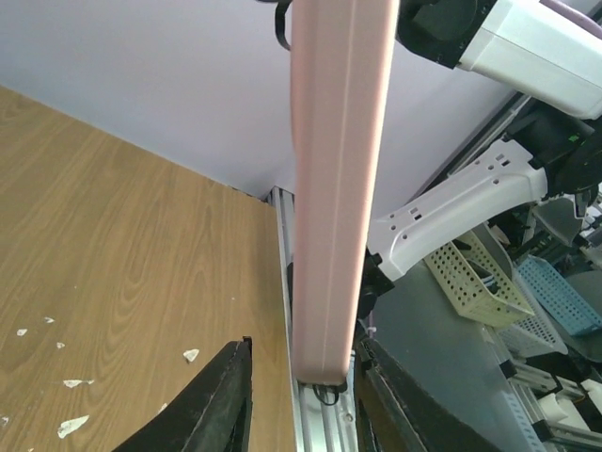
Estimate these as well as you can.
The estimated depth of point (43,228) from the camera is 39 centimetres.
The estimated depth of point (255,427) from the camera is 37 centimetres.
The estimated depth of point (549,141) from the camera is 36 centimetres.
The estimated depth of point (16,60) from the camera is 53 centimetres.
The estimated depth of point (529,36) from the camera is 26 centimetres.
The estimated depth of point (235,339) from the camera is 43 centimetres.
